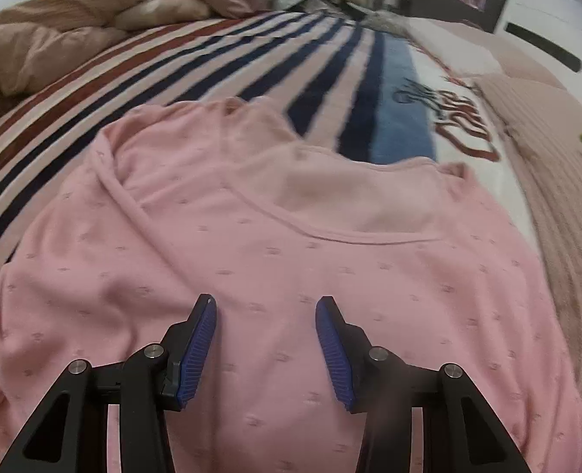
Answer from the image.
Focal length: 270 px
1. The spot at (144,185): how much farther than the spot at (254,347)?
43 mm
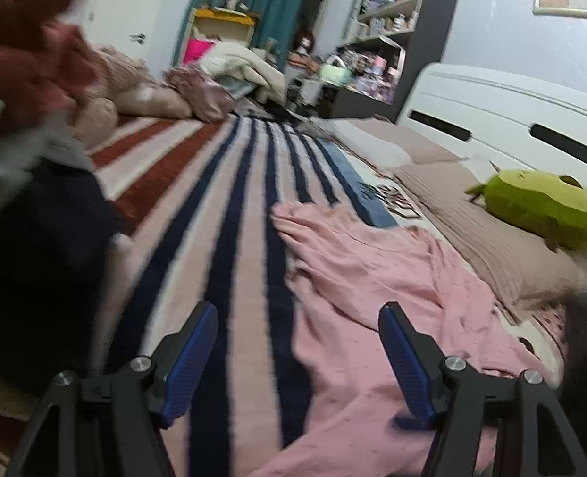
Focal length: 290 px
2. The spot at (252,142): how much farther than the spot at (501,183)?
331 mm
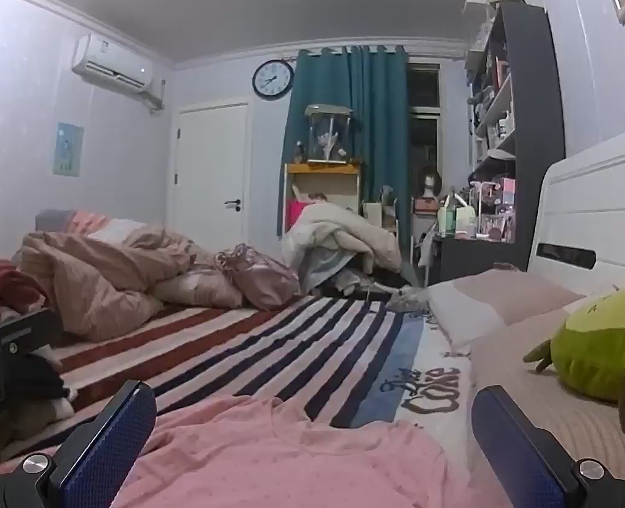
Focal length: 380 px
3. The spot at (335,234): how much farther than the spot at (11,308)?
1621 mm
